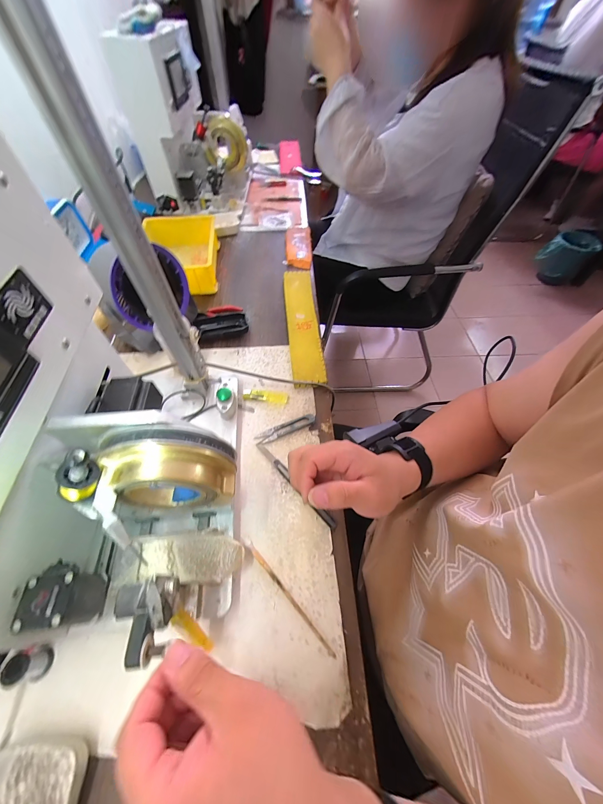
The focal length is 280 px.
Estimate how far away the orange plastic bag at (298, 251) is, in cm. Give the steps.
Edge pixels: (298, 226), (299, 269)
Actual size ≈ 11.5 cm
Size in pixels = sqrt((299 - 298)^2 + (269 - 226)^2) = 43 px
Distance = focal length * actual size / size in pixels = 280 * 11.5 / 43 = 74.9 cm
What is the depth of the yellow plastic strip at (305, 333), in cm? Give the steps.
Edge pixels: (296, 269), (311, 382)
Actual size ≈ 24.2 cm
Size in pixels = sqrt((311 - 296)^2 + (382 - 269)^2) = 114 px
Distance = focal length * actual size / size in pixels = 280 * 24.2 / 114 = 59.4 cm
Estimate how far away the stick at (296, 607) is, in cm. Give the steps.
Edge pixels: (247, 544), (336, 658)
Actual size ≈ 17.4 cm
Size in pixels = sqrt((336 - 247)^2 + (658 - 544)^2) = 145 px
Distance = focal length * actual size / size in pixels = 280 * 17.4 / 145 = 33.6 cm
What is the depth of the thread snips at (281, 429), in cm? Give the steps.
Edge pixels: (255, 442), (314, 418)
Actual size ≈ 10.6 cm
Size in pixels = sqrt((314 - 255)^2 + (442 - 418)^2) = 64 px
Distance = focal length * actual size / size in pixels = 280 * 10.6 / 64 = 46.4 cm
